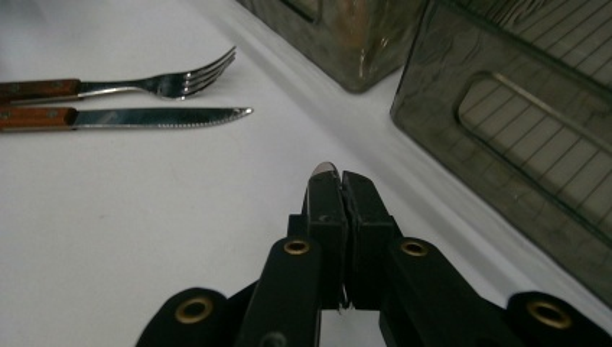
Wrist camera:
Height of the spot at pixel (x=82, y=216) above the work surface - 0.0 cm
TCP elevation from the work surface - 4.4 cm
